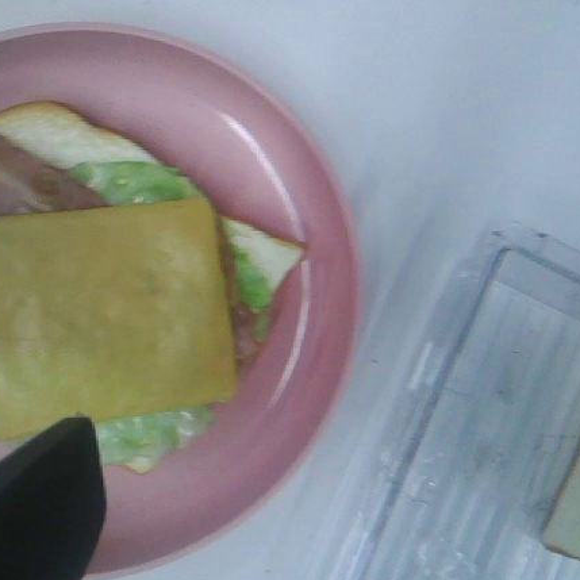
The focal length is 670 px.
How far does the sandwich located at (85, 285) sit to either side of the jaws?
Just about 93 mm left.
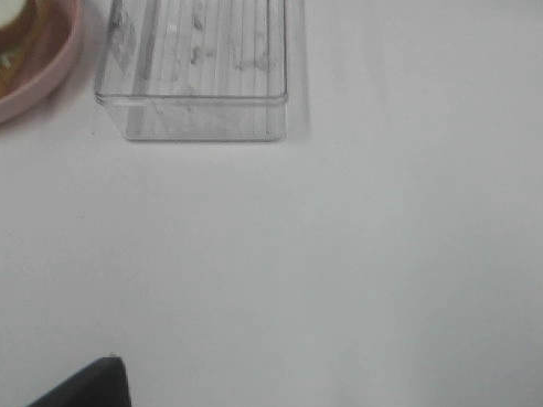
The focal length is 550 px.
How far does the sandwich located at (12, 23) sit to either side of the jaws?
Just about 239 mm left.
